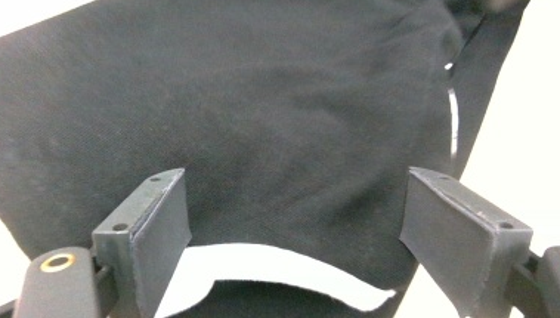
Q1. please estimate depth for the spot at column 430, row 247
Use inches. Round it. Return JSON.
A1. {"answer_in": 3}

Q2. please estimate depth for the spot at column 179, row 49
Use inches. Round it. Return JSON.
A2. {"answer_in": 8}

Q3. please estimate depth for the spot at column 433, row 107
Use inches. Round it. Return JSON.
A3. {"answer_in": 7}

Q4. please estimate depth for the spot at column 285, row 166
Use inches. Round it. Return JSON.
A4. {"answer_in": 6}

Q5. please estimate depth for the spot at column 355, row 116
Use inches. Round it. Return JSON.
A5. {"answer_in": 7}

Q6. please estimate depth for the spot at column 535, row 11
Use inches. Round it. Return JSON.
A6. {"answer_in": 11}

